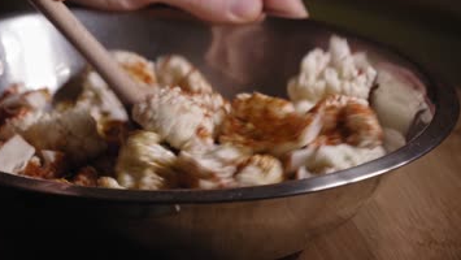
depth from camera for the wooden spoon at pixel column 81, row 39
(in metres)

0.665 m.

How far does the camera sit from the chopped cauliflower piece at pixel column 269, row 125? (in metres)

0.640 m.

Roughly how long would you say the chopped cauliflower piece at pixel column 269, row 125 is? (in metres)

0.054 m.

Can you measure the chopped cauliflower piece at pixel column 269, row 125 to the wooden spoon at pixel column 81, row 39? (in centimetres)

12.1 cm.

